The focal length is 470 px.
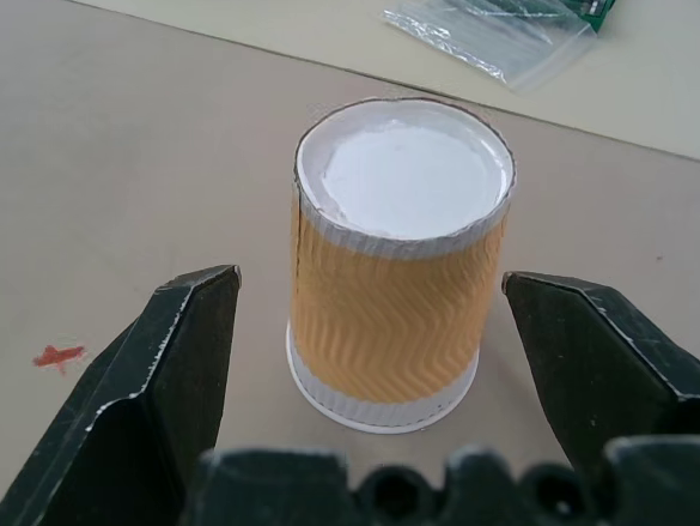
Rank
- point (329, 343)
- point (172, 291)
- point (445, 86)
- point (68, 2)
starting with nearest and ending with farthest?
1. point (172, 291)
2. point (329, 343)
3. point (445, 86)
4. point (68, 2)

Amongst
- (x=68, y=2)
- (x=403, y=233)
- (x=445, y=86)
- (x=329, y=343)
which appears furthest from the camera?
(x=68, y=2)

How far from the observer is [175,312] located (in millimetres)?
70

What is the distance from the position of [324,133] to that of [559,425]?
86 mm

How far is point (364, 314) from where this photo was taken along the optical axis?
119 mm

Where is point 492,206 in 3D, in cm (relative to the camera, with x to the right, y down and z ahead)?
(3.4, -1.3, 11.2)

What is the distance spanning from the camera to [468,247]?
111 mm

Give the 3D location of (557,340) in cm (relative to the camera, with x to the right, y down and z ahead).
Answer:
(3.7, 1.4, 8.4)

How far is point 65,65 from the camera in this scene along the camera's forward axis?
0.31 metres

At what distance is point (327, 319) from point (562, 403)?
0.205 feet

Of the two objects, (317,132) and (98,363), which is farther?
(317,132)

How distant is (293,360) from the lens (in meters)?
0.16

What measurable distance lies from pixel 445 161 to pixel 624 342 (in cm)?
6.7

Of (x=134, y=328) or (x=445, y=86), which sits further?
(x=445, y=86)

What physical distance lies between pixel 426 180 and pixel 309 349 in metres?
0.06

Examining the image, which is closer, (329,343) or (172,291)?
(172,291)

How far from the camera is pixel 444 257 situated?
0.11m

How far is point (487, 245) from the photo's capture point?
11.8 centimetres

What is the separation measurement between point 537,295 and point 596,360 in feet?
0.07

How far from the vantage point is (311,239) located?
4.55 inches

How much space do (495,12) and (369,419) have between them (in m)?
0.32

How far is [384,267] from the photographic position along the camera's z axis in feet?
0.35

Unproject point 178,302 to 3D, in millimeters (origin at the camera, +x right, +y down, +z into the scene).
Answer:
(-27, 6, 72)
